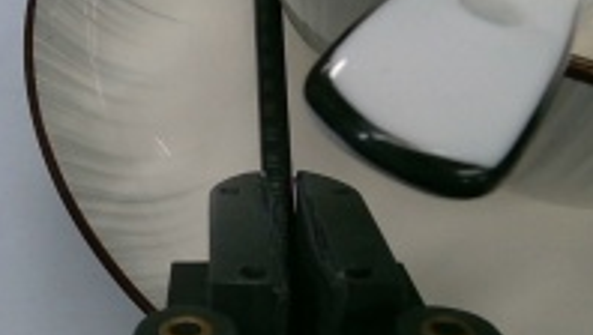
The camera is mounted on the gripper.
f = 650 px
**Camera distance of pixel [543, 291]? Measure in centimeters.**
Approximately 12.9 centimeters.

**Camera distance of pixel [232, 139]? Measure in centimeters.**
Approximately 14.1 centimeters.

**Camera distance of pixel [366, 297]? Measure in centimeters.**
Approximately 7.4 centimeters.

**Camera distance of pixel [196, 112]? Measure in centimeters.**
Approximately 14.2 centimeters.

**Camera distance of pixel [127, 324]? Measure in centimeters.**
Approximately 12.6 centimeters.

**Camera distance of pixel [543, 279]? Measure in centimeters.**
Approximately 13.0 centimeters.

